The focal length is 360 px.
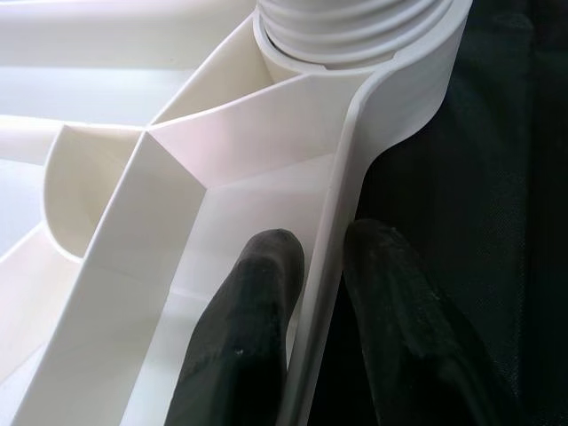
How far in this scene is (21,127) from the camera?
169 mm

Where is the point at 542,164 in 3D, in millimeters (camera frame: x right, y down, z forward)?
(90, -17, 127)

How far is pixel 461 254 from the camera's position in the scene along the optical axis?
0.123 m

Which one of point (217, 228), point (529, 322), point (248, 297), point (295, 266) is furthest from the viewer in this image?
point (217, 228)

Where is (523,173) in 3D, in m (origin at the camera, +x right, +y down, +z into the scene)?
(0.084, -0.014, 0.128)

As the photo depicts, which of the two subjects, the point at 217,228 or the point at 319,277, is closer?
the point at 319,277

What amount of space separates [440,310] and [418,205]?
0.079 metres

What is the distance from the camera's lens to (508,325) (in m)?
0.112

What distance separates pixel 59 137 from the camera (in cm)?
14.6

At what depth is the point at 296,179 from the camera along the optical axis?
142mm

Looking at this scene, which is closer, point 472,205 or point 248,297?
point 248,297

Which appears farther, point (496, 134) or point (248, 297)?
point (496, 134)

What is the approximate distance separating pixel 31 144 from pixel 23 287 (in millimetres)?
71

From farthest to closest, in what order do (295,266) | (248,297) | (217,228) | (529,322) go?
1. (217,228)
2. (529,322)
3. (295,266)
4. (248,297)

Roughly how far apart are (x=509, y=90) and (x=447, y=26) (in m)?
0.065

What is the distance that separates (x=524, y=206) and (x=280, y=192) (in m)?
0.087

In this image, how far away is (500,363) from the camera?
0.108 meters

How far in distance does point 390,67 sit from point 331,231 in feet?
0.159

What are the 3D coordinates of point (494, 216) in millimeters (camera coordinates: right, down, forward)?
(72, 2, 126)

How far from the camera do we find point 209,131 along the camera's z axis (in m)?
0.130

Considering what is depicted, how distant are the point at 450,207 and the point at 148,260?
111 mm

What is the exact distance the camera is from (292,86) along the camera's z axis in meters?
0.111

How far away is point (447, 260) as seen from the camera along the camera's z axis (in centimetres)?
12.3
